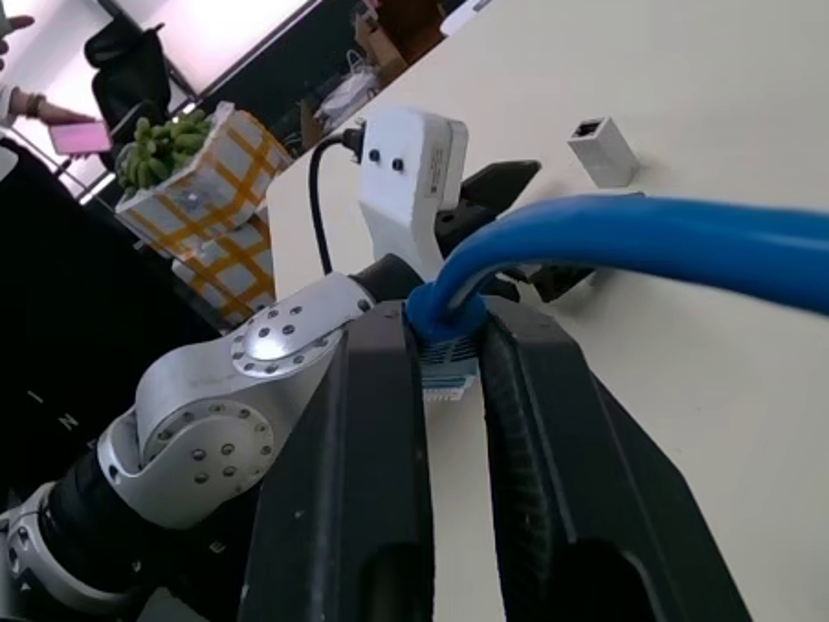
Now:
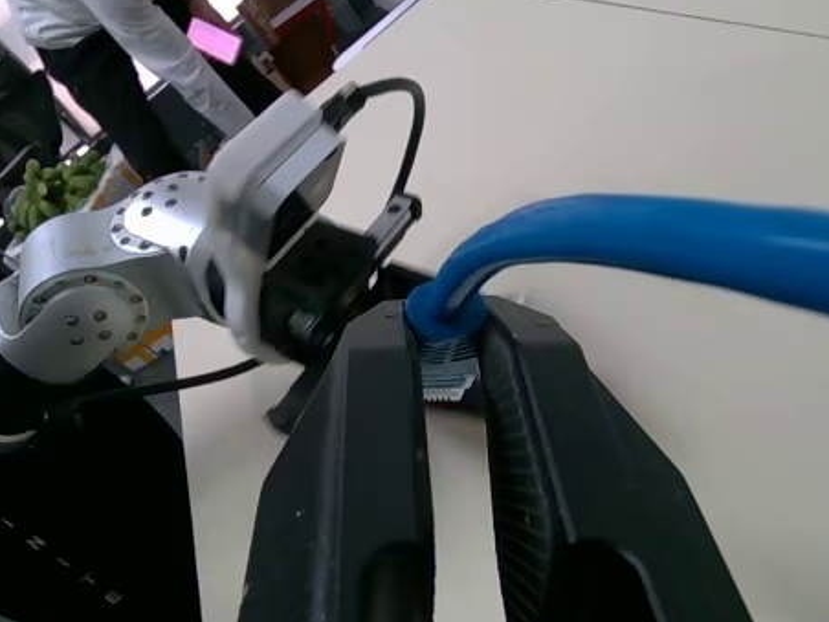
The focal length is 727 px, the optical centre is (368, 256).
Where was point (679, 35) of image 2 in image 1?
out of view
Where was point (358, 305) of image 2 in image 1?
hidden
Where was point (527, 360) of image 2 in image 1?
on the gripper
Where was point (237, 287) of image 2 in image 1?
hidden
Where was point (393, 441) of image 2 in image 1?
on the gripper
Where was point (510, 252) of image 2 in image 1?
on the gripper
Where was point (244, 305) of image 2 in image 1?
hidden
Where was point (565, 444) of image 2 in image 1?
on the gripper
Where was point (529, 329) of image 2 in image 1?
on the gripper
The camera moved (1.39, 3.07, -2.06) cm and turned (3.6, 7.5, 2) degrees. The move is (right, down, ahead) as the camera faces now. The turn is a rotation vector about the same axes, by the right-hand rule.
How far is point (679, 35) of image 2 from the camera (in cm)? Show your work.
In image 1: out of view, so can't triangulate
Depth by eye ≈ 38.5 cm
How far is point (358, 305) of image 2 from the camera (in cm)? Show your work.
In image 1: hidden, so can't triangulate
Depth by eye ≈ 26.6 cm
